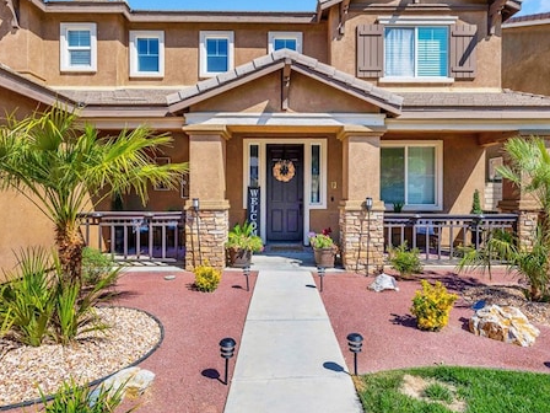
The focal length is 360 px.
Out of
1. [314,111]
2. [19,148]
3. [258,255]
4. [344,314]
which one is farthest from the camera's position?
[258,255]

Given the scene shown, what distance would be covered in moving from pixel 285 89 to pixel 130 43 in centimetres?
638

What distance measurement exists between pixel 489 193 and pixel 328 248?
8579mm

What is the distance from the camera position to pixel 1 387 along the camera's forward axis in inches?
150

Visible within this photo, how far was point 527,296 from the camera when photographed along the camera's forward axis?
6279 millimetres

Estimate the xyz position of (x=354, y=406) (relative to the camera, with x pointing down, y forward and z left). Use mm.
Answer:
(1958, 3554, -783)

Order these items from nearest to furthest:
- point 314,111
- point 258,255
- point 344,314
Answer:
point 344,314, point 314,111, point 258,255

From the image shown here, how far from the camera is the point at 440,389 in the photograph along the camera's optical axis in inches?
147

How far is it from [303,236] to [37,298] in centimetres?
753

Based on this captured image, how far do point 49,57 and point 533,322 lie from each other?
13.8 m

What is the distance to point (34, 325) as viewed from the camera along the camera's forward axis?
14.4ft

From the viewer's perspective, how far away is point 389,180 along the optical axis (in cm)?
1130

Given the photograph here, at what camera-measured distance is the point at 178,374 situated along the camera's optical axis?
4.14 m

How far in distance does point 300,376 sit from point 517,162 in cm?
533

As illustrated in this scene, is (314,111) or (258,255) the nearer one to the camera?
(314,111)

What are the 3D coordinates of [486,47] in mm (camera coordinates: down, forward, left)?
(-4741, 10574, -6321)

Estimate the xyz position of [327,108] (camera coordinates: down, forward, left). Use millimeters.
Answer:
(-2256, 8316, -1215)

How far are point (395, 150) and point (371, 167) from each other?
133 inches

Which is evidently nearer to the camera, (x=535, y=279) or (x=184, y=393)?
(x=184, y=393)

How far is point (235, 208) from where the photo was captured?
36.0 feet

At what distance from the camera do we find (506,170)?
6.72 m

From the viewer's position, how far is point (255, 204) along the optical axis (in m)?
10.8

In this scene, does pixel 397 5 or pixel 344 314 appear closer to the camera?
pixel 344 314
